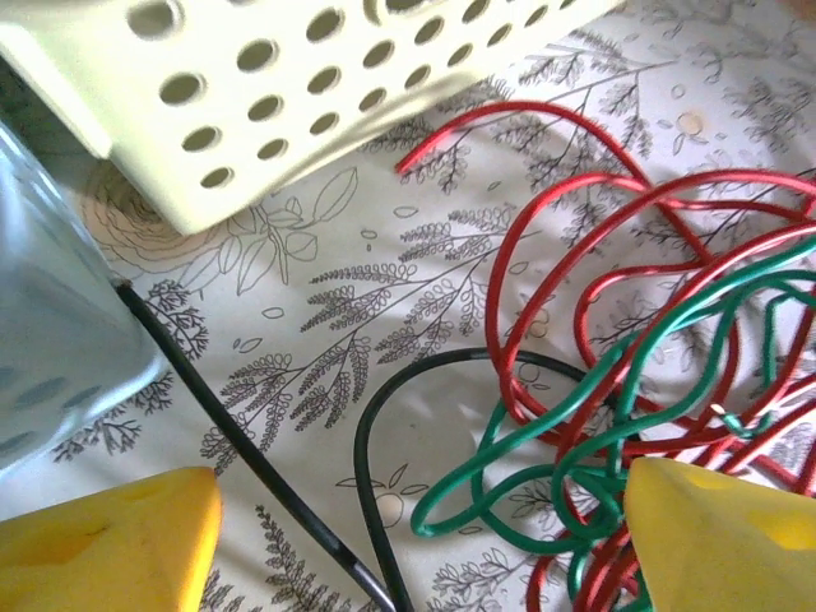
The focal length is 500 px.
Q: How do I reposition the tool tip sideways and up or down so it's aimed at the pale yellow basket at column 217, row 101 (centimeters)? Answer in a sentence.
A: Shift it 3.9 cm to the left and 6.6 cm up.
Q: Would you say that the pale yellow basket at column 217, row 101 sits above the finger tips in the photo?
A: Yes.
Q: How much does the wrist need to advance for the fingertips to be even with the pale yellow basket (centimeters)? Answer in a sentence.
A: The pale yellow basket is 3.1 cm ahead.
